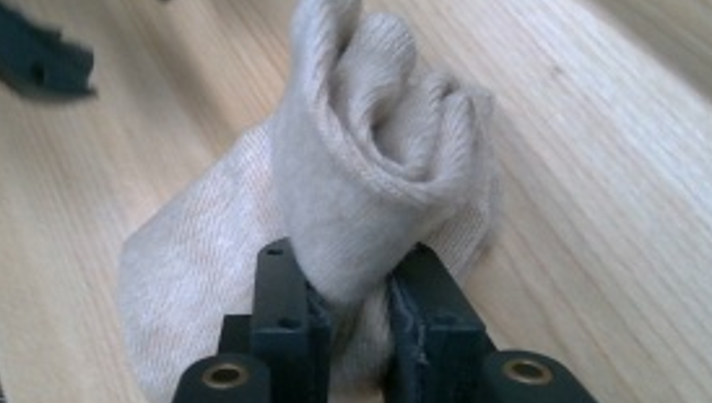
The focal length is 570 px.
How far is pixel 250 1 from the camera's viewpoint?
0.162m

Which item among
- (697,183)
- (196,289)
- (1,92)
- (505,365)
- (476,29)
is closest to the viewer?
(505,365)

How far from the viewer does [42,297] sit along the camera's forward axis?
0.477 feet

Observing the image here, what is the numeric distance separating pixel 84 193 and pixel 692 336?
5.84 inches

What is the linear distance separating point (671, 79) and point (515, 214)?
0.138 ft

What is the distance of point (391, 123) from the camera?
0.086m

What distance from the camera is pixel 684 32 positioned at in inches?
5.08

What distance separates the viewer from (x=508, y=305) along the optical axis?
11.8cm

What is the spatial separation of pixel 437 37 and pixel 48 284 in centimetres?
12.2

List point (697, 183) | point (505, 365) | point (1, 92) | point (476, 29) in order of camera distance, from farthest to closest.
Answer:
point (1, 92) → point (476, 29) → point (697, 183) → point (505, 365)

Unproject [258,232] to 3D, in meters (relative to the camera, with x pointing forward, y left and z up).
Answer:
(0.091, 0.016, -0.005)

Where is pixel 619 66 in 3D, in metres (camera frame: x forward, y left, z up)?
(0.130, -0.056, 0.029)

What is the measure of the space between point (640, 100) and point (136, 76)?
130 millimetres

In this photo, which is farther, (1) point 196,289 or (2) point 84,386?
(2) point 84,386

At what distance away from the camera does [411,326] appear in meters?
0.074

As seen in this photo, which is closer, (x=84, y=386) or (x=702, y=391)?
(x=702, y=391)

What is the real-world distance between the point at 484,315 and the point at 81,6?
6.22 inches

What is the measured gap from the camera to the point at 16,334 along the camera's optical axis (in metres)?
0.143

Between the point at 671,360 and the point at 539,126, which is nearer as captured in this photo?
the point at 671,360

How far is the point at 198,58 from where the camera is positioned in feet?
0.525

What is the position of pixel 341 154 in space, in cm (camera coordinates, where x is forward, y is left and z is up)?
(7.8, 0.2, 0.6)

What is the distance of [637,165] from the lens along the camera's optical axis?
4.78 inches
